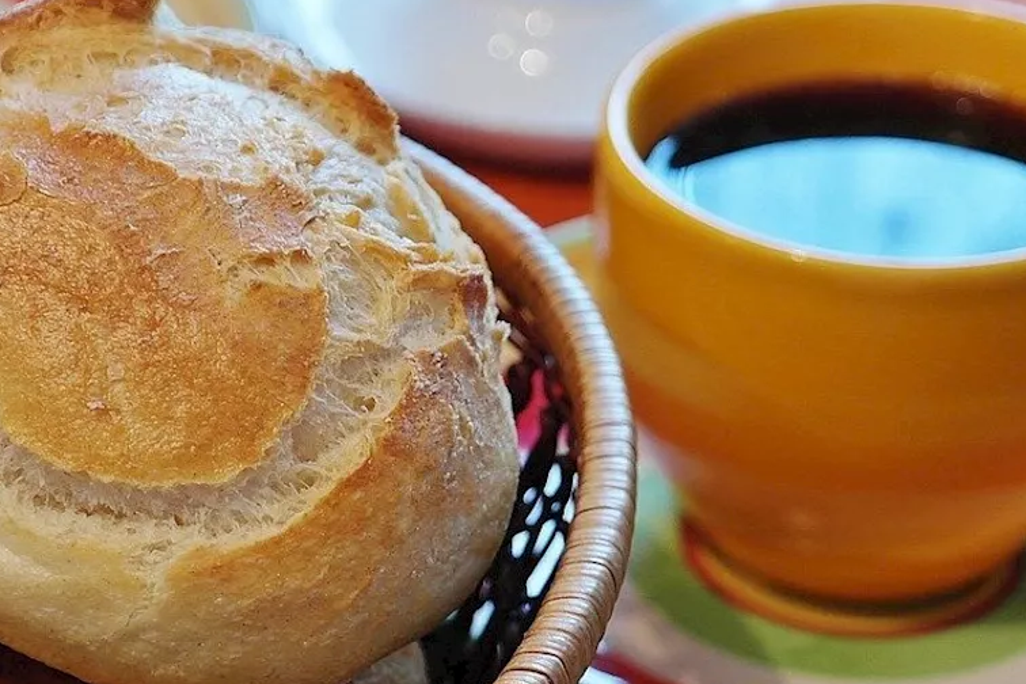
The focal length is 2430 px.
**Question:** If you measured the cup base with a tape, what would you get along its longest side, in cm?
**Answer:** That's around 5 centimeters.

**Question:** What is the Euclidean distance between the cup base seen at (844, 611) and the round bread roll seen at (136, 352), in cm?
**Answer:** Roughly 14 centimeters in a straight line.

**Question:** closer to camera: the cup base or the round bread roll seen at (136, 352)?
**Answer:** The round bread roll is closer.

